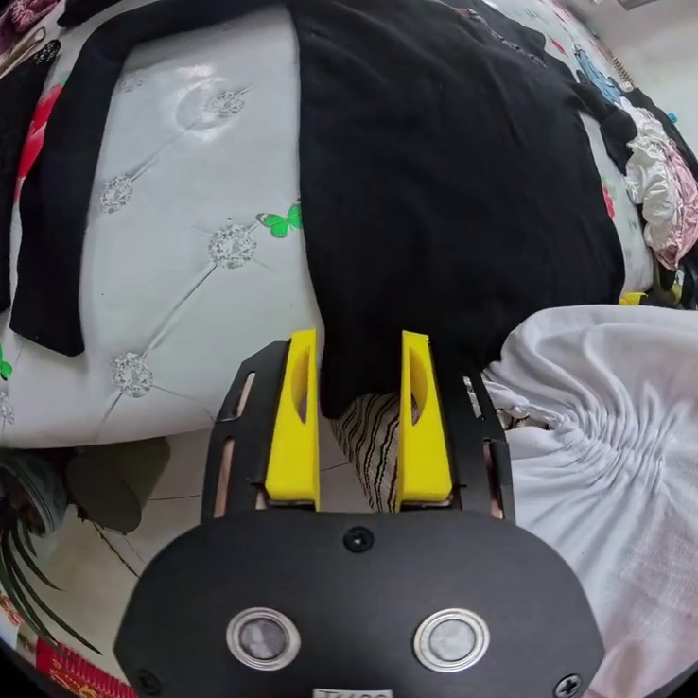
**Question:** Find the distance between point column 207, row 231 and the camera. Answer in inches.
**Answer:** 7.4

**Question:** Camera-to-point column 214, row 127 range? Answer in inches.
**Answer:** 7.0

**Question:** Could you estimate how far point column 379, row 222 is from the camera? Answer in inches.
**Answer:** 8.6

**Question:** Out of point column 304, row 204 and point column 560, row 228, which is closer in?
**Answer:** point column 304, row 204

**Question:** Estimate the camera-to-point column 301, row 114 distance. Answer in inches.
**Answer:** 7.5

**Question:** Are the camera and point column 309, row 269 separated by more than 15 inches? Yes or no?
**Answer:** no

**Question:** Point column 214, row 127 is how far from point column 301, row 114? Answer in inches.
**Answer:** 3.3

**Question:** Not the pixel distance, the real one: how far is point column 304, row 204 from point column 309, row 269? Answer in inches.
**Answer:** 2.2

